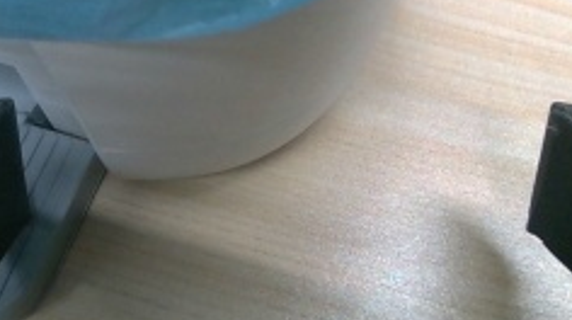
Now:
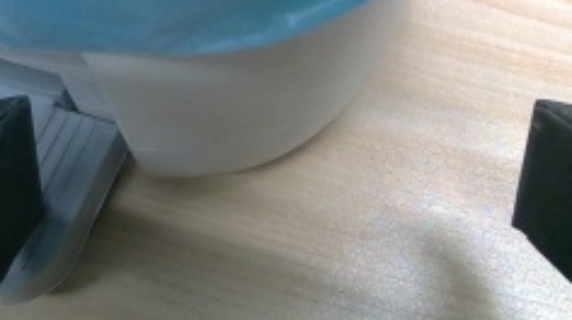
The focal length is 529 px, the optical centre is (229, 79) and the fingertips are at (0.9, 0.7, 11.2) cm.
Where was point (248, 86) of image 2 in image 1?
[228, 81]
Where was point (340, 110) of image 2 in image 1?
[329, 104]
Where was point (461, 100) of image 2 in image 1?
[459, 93]
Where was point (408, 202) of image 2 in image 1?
[403, 205]
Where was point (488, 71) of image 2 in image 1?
[486, 62]
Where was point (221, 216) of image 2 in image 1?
[199, 222]
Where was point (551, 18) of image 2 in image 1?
[551, 6]
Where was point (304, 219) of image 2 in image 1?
[290, 224]
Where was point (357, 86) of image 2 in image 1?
[347, 77]
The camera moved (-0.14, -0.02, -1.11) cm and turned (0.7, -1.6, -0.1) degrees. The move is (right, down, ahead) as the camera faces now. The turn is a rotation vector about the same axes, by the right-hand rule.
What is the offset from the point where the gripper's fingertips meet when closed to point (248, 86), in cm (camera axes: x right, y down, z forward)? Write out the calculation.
Same point in image 1: (228, 81)
Lens distortion: small
Corrected for the turn = (228, 81) rotated by (-0.7, 1.6, 0.1) degrees = (243, 87)
Shift in x = 243 − 248 = -5 px, too small to triangulate
Estimated depth ≈ 8.9 cm
Right of the camera = (x − centre x) × depth / focal length = (248 − 229) × 8.9 / 529 = 0.3 cm
Down from the camera = (y − centre y) × depth / focal length = (86 − 79) × 8.9 / 529 = 0.1 cm
Offset = (right, down, depth) − fingertips = (0.3, 0.1, 8.9) − (0.9, 0.7, 11.2) = (-0.6, -0.6, -2.3) cm
Between the fingers? maybe
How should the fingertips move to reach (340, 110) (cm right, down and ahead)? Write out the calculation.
Same point in image 1: (329, 104)
Lens distortion: small
Corrected for the turn = (329, 104) rotated by (-0.7, 1.6, 0.1) degrees = (344, 111)
Shift in x = 344 − 340 = 4 px, too small to triangulate
Estimated depth ≈ 12.3 cm
Right of the camera = (x − centre x) × depth / focal length = (340 − 229) × 12.3 / 529 = 2.6 cm
Down from the camera = (y − centre y) × depth / focal length = (110 − 79) × 12.3 / 529 = 0.7 cm
Offset = (right, down, depth) − fingertips = (2.6, 0.7, 12.3) − (0.9, 0.7, 11.2) = (1.7, 0.0, 1.1) cm
Between the fingers? maybe
